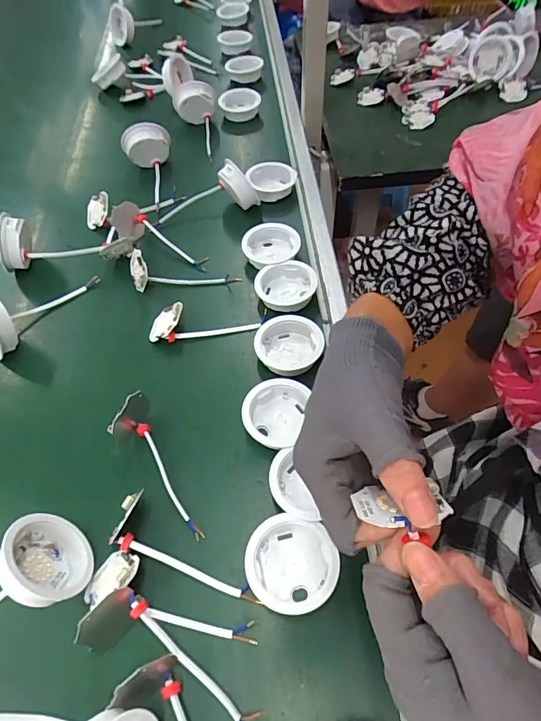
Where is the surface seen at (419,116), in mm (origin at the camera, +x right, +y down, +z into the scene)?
(280, -458, 818)

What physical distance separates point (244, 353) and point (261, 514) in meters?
0.18

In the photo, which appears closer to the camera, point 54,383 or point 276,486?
point 276,486

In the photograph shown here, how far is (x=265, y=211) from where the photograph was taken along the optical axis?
618 mm

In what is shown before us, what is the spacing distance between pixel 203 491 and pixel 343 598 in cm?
14.8

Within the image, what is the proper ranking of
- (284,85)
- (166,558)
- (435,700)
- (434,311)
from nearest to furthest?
(435,700), (434,311), (166,558), (284,85)

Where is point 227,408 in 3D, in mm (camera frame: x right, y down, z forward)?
(-45, 50, 454)

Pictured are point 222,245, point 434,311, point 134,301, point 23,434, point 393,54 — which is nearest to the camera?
point 434,311

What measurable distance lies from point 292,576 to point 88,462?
221mm

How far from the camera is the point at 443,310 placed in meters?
0.33

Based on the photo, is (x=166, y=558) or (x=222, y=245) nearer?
(x=166, y=558)

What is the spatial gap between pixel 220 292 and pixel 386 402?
1.138 feet

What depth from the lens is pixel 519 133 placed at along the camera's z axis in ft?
1.03

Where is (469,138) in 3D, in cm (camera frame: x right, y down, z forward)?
(15.9, -17.8, 34.9)

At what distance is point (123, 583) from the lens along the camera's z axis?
332mm

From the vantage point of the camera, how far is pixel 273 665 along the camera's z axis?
32.7 centimetres

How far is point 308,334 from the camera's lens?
48.4 centimetres

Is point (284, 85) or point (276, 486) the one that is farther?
point (284, 85)

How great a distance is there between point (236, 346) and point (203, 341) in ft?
0.12

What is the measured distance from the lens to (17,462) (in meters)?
0.43

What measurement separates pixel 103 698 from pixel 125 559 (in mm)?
93

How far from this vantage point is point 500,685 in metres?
0.17

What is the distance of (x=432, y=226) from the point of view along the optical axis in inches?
13.13
